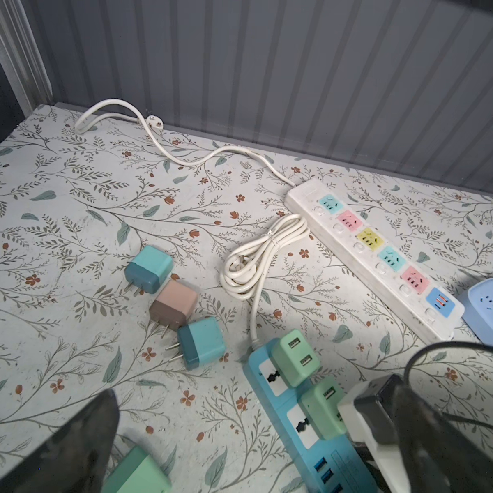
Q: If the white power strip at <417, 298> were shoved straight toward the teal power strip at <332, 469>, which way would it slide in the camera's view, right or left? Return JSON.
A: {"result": "left"}
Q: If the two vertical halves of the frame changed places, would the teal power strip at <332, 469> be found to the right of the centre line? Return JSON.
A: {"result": "no"}
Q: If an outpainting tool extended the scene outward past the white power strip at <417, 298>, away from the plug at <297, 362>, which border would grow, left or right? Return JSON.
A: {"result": "right"}
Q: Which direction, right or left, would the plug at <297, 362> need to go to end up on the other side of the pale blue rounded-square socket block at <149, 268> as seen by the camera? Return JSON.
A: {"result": "left"}
